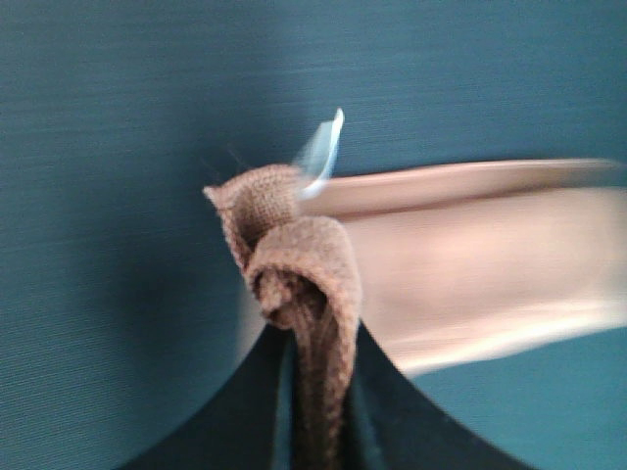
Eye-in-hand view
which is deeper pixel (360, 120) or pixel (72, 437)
pixel (360, 120)
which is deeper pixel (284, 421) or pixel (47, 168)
pixel (47, 168)
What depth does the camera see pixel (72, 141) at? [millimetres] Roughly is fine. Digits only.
230
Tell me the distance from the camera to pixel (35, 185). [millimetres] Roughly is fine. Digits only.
224
